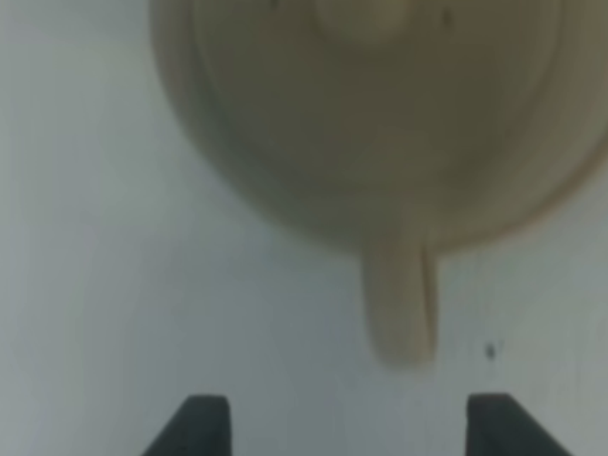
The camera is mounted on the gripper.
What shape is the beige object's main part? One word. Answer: round
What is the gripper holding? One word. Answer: nothing
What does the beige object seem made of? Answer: smooth plastic or ceramic
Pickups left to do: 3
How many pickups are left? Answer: 3 pickups
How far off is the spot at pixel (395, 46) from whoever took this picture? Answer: 0.20 meters
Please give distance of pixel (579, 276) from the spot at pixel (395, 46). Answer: 0.07 meters
